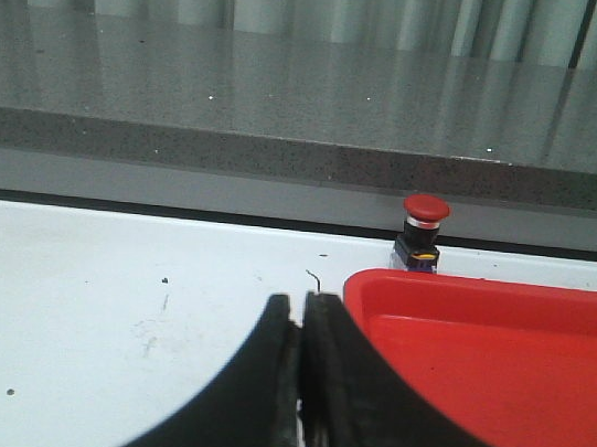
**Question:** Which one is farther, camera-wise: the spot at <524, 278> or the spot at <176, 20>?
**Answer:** spot at <176, 20>

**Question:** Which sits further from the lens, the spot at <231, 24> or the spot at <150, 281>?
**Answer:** spot at <231, 24>

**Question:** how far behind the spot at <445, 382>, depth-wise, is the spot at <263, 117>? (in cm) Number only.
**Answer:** 19.0

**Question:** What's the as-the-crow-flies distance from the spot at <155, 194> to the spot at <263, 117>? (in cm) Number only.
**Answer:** 13.5

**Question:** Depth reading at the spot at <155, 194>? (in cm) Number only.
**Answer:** 54.9

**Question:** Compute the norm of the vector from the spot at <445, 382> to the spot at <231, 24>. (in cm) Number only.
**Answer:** 87.6

